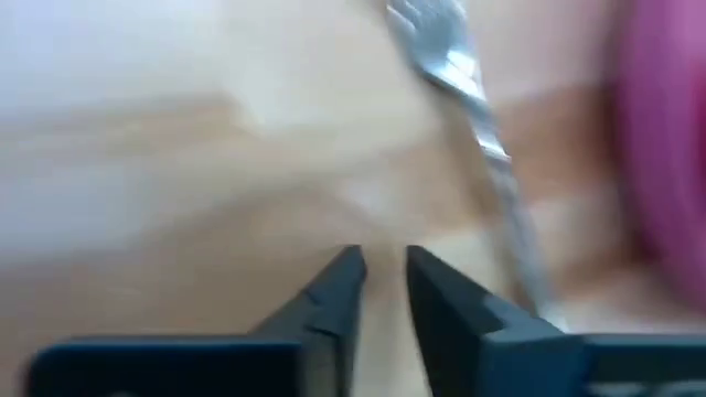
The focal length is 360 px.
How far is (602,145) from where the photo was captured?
0.497ft

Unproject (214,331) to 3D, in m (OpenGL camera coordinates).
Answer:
(-0.038, -0.035, -0.095)

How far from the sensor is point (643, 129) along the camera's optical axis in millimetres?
138

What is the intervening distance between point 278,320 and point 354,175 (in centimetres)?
5.8

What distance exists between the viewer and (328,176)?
0.107 meters

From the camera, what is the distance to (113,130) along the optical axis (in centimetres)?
8.7

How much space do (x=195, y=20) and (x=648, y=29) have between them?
0.164 metres

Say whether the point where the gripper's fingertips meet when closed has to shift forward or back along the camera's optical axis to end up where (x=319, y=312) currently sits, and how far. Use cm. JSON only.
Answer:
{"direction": "back", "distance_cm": 4.6}

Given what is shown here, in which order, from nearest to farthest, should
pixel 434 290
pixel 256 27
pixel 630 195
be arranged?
pixel 434 290, pixel 256 27, pixel 630 195

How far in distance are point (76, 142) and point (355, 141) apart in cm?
7.1

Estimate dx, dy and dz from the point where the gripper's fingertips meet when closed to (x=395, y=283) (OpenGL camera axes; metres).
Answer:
(0.003, -0.008, -0.006)

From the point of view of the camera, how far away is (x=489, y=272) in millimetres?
129

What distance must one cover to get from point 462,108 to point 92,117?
109 mm

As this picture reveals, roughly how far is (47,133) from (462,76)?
11.9 centimetres

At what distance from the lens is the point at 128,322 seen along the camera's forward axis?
88mm

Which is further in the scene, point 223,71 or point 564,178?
point 564,178

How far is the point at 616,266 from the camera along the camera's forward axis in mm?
155

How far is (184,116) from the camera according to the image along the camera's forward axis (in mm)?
93

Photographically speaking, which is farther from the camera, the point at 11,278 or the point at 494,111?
the point at 494,111

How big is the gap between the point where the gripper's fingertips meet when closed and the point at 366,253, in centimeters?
0.8

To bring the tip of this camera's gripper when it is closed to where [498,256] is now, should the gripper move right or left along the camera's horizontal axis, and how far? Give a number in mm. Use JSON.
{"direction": "right", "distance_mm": 42}

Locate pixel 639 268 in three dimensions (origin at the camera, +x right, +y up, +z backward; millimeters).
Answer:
(129, -31, -161)

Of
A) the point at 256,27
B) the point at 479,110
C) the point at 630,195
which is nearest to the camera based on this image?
the point at 256,27

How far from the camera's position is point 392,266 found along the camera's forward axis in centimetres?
11.5

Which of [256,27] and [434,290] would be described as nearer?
[434,290]

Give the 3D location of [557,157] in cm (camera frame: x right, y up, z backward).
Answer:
(8.1, 1.8, -14.2)

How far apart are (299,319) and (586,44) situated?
162 millimetres
